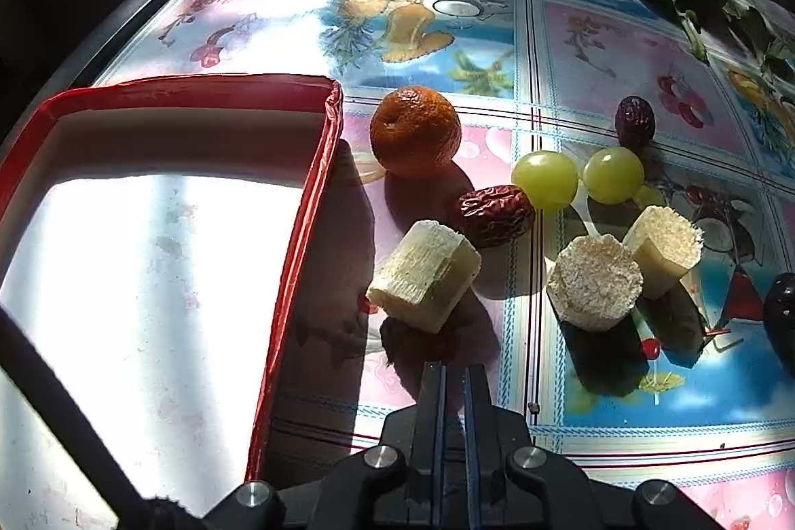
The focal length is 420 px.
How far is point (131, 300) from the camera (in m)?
0.130
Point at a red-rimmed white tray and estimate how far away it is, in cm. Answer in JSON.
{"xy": [140, 228], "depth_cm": 14.4}
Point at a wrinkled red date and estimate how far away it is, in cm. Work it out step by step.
Location: (491, 216)
Edge pixels: (484, 188), (499, 245)
Apparent size = sqrt((499 - 484)^2 + (245 - 188)^2) = 59 px
Actual size ≈ 2.1 cm
Distance = focal length * actual size / apparent size = 420 * 2.1 / 59 = 14.9 cm
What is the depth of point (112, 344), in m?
0.121
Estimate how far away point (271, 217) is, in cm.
15.2
